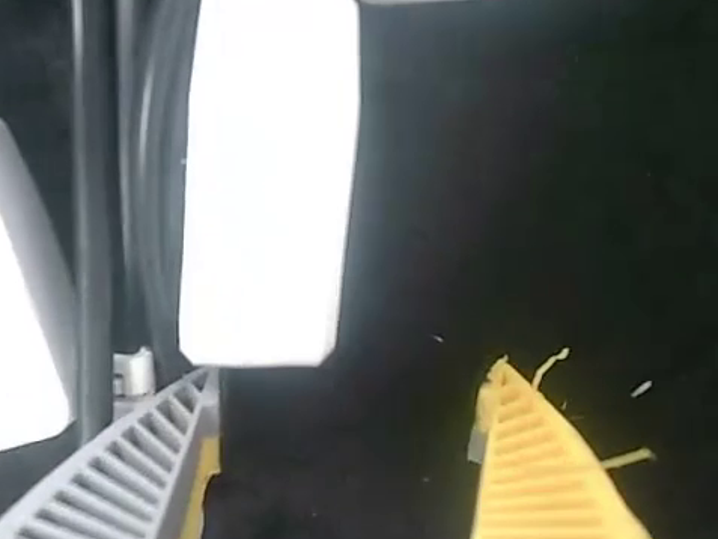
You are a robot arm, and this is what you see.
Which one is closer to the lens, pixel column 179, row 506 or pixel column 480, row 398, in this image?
Pixel column 179, row 506, I think.
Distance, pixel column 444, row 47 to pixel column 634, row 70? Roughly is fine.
approx 33 mm
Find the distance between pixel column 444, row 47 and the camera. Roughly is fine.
121 mm from the camera.
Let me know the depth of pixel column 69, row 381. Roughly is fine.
About 123 mm from the camera.
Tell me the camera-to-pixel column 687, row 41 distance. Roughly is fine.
About 124 mm.
